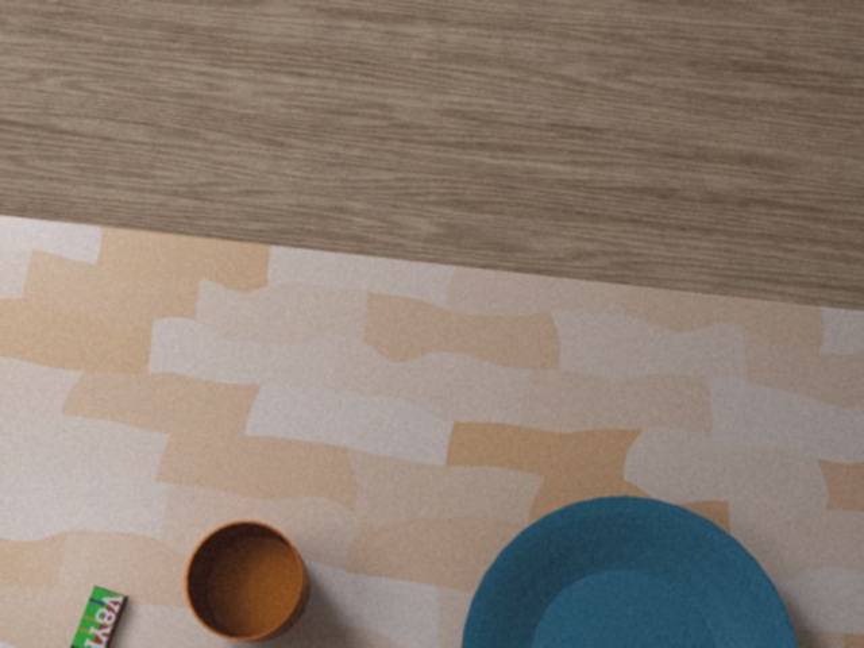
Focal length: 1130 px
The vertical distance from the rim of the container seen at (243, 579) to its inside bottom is 0.059m.
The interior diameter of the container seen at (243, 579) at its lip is 0.067m.
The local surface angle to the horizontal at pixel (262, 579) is 0 deg.
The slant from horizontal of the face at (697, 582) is 21 deg.
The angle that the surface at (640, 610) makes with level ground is 0 deg.
